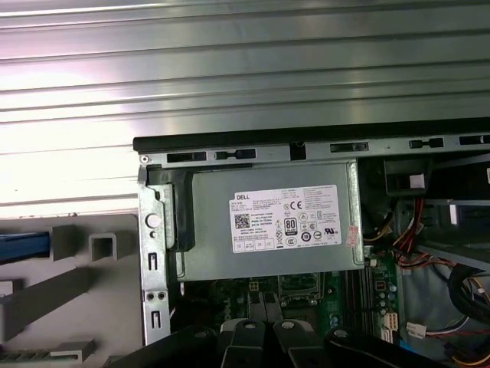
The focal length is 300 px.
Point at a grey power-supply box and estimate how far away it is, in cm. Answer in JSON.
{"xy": [268, 221], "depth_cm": 21.5}
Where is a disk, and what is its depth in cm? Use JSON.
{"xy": [23, 246], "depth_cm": 29.0}
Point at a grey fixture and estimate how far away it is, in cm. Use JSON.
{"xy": [93, 283], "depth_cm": 36.3}
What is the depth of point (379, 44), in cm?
38.7
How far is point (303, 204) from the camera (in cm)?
21.6
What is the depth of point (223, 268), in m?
0.214
